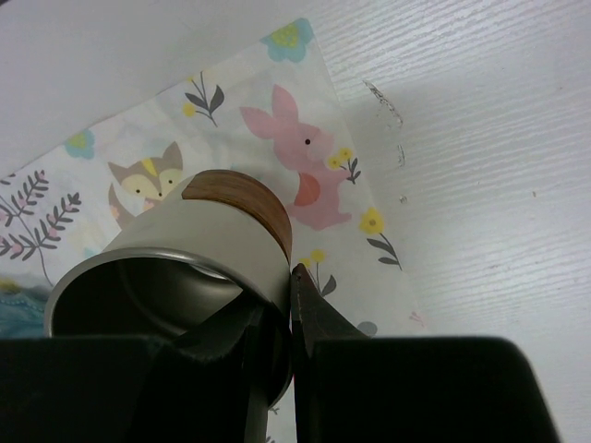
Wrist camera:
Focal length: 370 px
Q: The point at x=564, y=248 is how far from the camera? [centimeters]
A: 18 centimeters
Q: Estimate how far from the lens the point at x=193, y=47 is. [centimeters]
A: 19 centimeters
Q: Estimate the distance that separates the point at x=190, y=65 and the point at x=564, y=248. [centimeters]
A: 21 centimeters
Q: Depth of the point at x=567, y=341 from the viewer? [centimeters]
A: 20 centimeters
